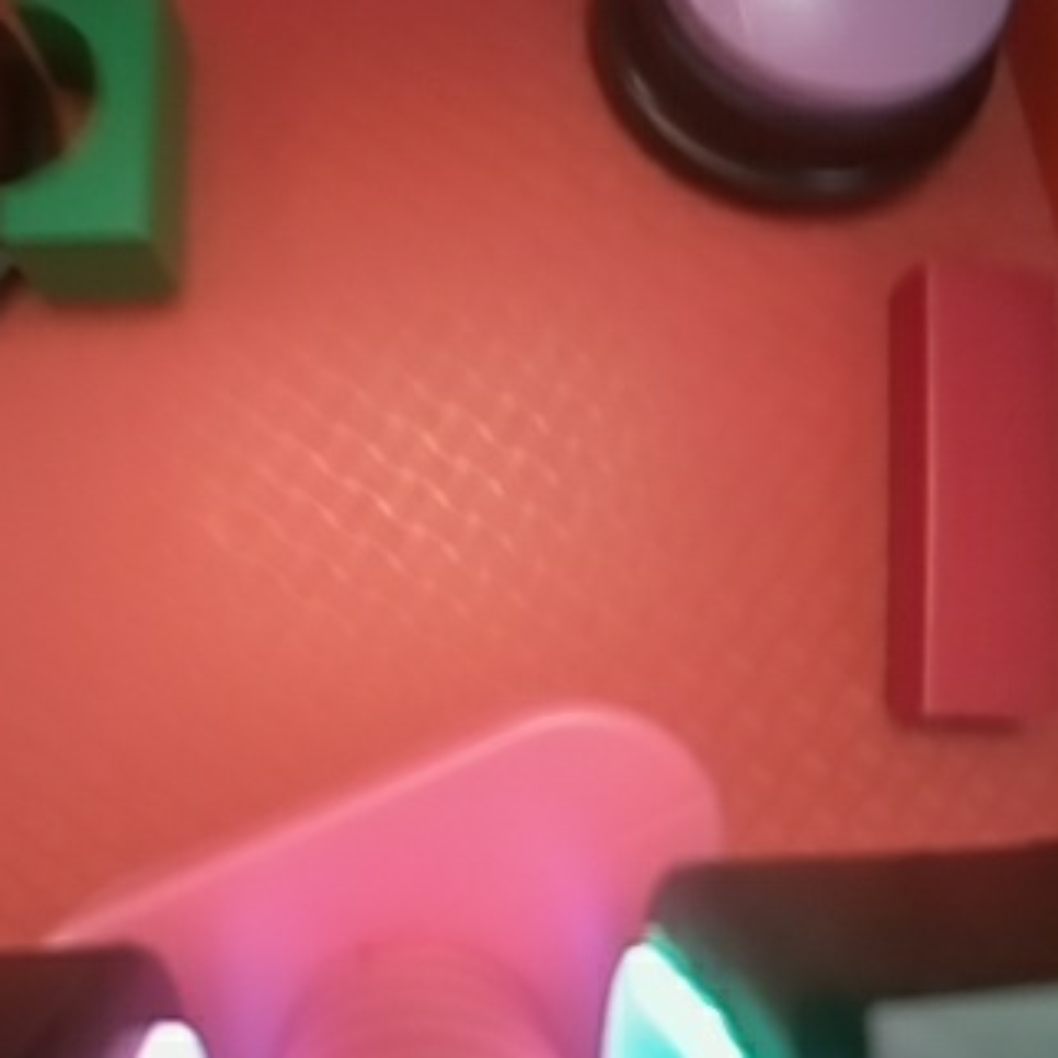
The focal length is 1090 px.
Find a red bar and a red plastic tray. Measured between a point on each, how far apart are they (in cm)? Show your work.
Red bar: at (974, 326), depth ≈ 21.3 cm
Red plastic tray: at (501, 425), depth ≈ 22.6 cm
Difference across the image ≈ 9.6 cm
Depth difference = 22.6 - 21.3 = 1.3 cm
Total distance = sqrt(difference across the image^2 + depth difference^2) = sqrt(9.6^2 + 1.3^2) = 9.7 cm
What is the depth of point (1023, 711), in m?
0.208
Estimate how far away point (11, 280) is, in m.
0.231
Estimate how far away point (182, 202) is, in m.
0.228
